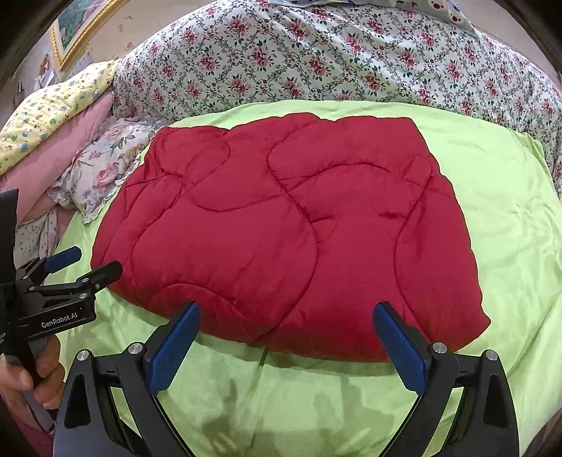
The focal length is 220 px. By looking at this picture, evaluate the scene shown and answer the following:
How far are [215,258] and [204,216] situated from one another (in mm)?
52

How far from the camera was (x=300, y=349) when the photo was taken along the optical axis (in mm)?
158

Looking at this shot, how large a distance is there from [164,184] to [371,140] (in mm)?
271

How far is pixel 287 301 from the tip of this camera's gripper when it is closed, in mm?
21

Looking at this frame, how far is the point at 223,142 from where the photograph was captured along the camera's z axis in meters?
0.293

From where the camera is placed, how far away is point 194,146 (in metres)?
0.286

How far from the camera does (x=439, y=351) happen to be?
0.198 feet

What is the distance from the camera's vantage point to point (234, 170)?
23.3 centimetres

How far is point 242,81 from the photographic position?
17.95 inches

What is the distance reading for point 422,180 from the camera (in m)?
0.189

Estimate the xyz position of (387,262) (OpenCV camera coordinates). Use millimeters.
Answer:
(77, 16, 148)

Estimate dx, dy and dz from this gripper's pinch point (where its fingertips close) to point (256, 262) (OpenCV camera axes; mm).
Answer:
(-23, -20, 33)

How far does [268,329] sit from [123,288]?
195 mm

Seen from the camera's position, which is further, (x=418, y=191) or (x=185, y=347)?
(x=418, y=191)

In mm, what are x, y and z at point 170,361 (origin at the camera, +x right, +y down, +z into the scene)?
(-47, 50, 70)

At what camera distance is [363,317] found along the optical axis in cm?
13.4

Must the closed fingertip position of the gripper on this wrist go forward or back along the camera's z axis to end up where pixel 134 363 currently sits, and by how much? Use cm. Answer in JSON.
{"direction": "back", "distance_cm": 7.5}

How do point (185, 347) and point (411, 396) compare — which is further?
point (411, 396)

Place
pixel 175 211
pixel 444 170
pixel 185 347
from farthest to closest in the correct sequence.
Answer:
pixel 444 170 → pixel 175 211 → pixel 185 347

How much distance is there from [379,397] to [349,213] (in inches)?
6.60

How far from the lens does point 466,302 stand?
0.374ft

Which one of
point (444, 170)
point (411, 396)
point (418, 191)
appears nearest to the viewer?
point (411, 396)

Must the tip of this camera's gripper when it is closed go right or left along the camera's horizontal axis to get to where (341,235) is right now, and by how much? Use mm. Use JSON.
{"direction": "right", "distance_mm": 43}

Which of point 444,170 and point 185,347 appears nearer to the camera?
point 185,347

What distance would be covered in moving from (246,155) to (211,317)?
19.1 cm

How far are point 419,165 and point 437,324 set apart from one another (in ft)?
0.568

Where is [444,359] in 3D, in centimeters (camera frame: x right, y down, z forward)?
(6.0, 4.4, 5.5)
